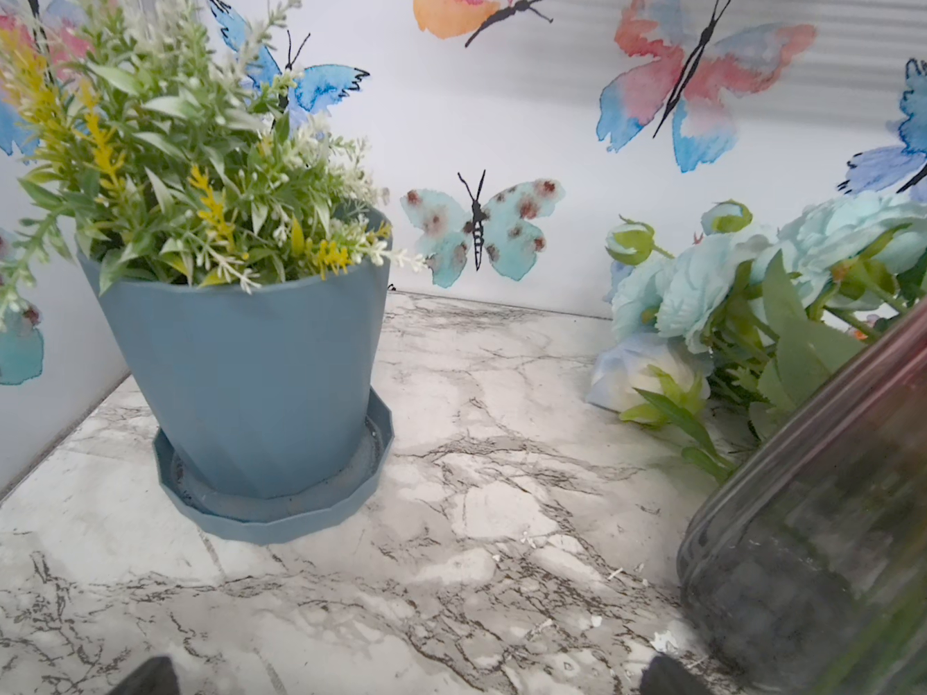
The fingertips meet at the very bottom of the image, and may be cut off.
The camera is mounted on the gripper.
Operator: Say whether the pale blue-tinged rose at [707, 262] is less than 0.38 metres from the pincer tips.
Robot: Yes.
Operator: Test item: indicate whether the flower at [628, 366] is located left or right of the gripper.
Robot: Right.
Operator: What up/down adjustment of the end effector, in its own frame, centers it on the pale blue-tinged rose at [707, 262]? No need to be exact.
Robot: Up by 4 centimetres.
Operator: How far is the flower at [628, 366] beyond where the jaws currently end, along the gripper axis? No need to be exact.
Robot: Around 22 centimetres.
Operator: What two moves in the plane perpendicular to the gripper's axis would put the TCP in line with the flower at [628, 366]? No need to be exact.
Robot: Right by 15 centimetres, then down by 3 centimetres.
